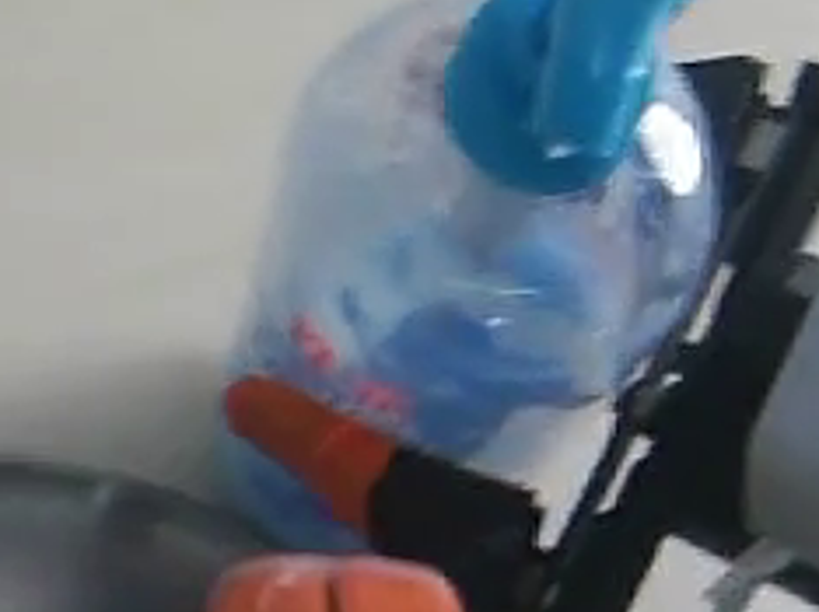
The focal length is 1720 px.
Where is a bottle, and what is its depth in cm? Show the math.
Position in the image: (498, 194)
Endpoints: (345, 48), (717, 192)
Size in pixels = √((717 - 345)² + (192 - 48)²) = 399 px
Real size ≈ 7.6 cm
Depth = focal length · real size / size in pixels = 1720 · 7.6 / 399 = 32.8 cm
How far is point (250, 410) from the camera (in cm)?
36.6
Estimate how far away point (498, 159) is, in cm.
29.4
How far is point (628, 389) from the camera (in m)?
0.337
